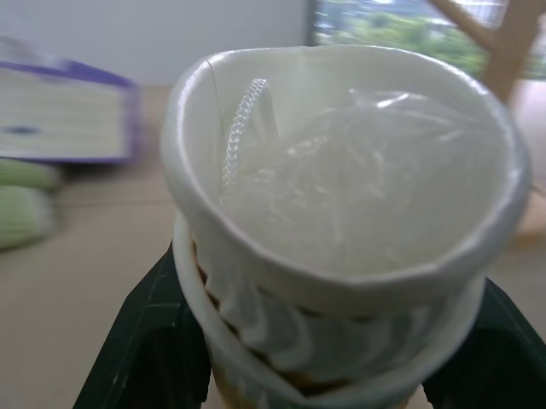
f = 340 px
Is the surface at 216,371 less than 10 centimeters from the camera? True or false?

True.

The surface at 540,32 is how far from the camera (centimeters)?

18.2 centimeters.

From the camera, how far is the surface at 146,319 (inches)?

2.4 inches.

